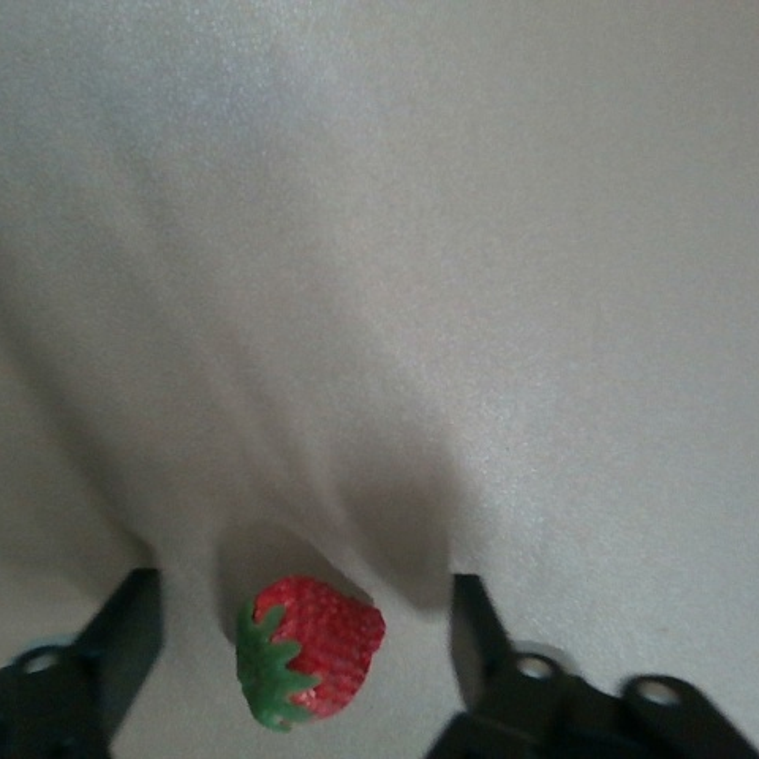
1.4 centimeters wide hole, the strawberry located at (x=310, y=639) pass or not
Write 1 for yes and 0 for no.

0

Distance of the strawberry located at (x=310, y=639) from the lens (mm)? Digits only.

136

